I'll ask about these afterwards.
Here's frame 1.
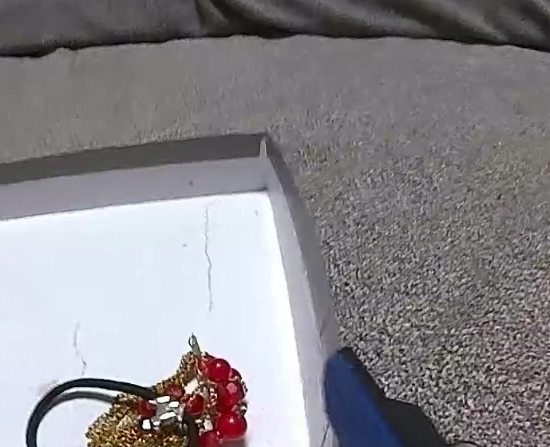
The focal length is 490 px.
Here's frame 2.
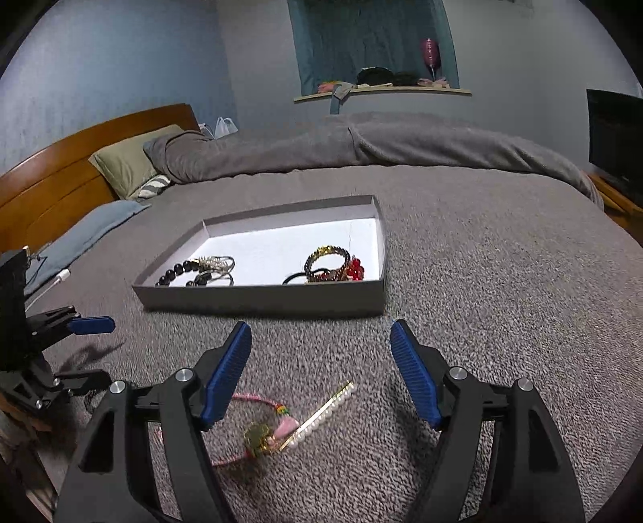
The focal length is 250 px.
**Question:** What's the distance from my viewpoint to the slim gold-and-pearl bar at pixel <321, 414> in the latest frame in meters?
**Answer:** 0.124 m

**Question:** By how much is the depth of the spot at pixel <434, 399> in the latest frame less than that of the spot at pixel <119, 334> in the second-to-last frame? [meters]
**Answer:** 0.122 m

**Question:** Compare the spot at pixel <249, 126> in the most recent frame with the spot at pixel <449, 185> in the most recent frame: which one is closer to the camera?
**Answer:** the spot at pixel <449, 185> in the most recent frame

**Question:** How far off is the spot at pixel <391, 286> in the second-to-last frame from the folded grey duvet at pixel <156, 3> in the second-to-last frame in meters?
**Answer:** 0.516 m

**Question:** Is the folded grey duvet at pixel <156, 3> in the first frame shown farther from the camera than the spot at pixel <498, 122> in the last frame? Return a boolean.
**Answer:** false

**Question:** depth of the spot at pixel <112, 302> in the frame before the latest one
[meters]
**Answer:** 0.201 m

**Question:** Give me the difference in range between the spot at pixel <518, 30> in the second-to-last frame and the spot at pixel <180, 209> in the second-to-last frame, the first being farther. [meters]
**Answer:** 0.272 m

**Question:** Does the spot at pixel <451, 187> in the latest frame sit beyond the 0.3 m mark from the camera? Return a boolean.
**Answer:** true

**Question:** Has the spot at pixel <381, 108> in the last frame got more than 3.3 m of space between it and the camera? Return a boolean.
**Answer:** false

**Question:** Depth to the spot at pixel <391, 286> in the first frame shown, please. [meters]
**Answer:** 0.209 m

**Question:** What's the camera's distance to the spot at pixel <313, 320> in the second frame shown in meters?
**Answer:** 0.198 m

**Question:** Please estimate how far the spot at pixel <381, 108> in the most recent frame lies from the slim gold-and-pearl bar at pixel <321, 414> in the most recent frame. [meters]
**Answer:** 2.297 m

